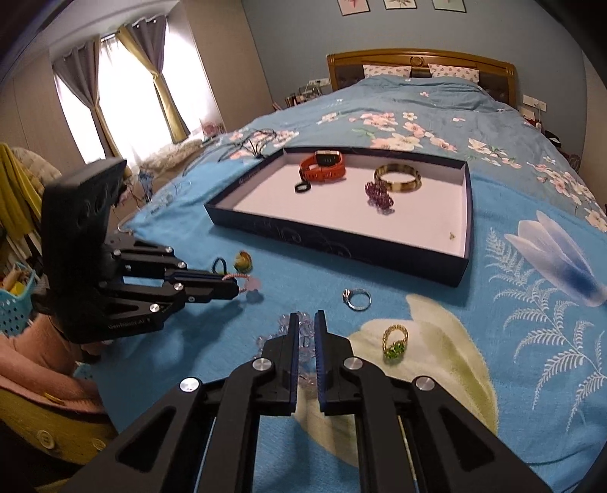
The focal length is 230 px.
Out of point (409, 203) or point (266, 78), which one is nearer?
point (409, 203)

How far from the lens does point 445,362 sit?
119mm

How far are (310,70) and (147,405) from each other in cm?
284.9

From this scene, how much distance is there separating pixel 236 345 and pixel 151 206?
428 mm

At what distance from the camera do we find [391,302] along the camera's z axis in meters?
0.161

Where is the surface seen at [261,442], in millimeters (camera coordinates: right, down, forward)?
(-27, 111, 111)

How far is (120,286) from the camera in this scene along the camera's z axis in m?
0.128

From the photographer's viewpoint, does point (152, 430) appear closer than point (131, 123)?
Yes

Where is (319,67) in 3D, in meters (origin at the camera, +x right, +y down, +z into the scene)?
(0.155, -2.080, 1.829)

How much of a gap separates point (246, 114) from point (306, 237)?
275.0 centimetres

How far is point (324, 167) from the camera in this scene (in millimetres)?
338

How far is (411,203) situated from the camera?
23.5 centimetres

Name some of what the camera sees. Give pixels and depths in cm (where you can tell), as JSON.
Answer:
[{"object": "clear crystal bead bracelet", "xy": [302, 336]}, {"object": "pink chain", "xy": [253, 284]}, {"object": "tray", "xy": [342, 243], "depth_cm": 19.1}, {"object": "silver ring", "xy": [357, 299]}]

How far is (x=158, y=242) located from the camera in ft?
0.999

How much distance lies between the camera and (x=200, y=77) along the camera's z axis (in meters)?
1.693

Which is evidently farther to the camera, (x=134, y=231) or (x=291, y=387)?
(x=134, y=231)

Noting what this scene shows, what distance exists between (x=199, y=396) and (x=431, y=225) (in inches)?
8.98

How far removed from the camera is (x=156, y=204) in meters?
0.423
